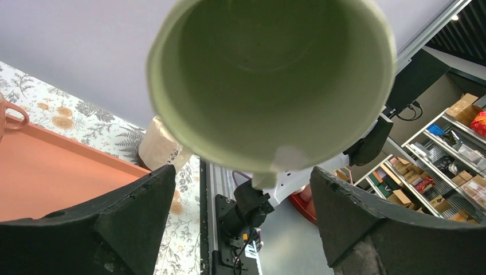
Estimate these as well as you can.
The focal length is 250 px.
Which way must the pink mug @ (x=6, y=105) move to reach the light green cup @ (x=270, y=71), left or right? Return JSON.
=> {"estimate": "right"}
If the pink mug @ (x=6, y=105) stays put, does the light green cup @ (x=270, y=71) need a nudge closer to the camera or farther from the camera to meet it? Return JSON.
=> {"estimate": "farther"}
